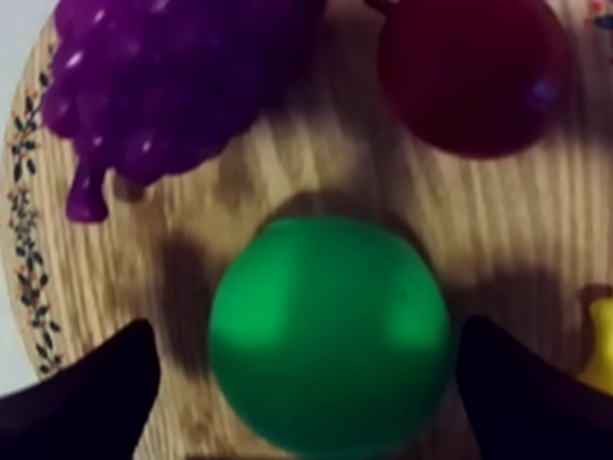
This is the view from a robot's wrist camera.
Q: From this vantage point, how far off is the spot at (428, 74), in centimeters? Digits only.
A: 10.3
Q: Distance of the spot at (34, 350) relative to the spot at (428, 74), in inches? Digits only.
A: 8.4
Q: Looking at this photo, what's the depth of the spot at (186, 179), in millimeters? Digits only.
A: 168
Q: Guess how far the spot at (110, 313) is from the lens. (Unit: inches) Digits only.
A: 7.4
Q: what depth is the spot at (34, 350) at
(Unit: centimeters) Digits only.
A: 20.2
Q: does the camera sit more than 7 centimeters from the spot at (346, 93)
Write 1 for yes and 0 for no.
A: 1
